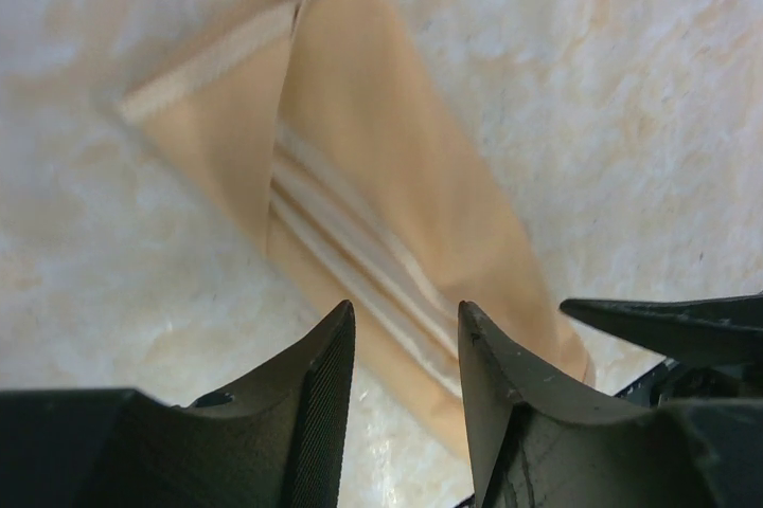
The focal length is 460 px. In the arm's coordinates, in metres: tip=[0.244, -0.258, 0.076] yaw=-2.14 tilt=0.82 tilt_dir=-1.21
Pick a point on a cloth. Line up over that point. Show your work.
Cloth: at (291, 110)
Going straight down, the gripper lands at: (338, 274)
Error right in the picture: about -0.016 m
Error up in the picture: about 0.066 m
Picture right, in the arm's axes = (cos(yaw), sin(yaw)) = (cos(-2.14), sin(-2.14)) = (-0.539, -0.842)
Picture up, in the arm's axes = (-sin(yaw), cos(yaw)) = (0.842, -0.539)
Move = error right * picture right + error up * picture up = -0.016 * (-0.539, -0.842) + 0.066 * (0.842, -0.539) = (0.064, -0.022) m
Target = tip + move = (0.244, -0.258) + (0.064, -0.022) = (0.308, -0.280) m
Length of the move = sqrt(0.064^2 + (-0.022)^2) = 0.068 m
Lined up before moving (within 0.02 m)? 0.068 >= 0.02, so no
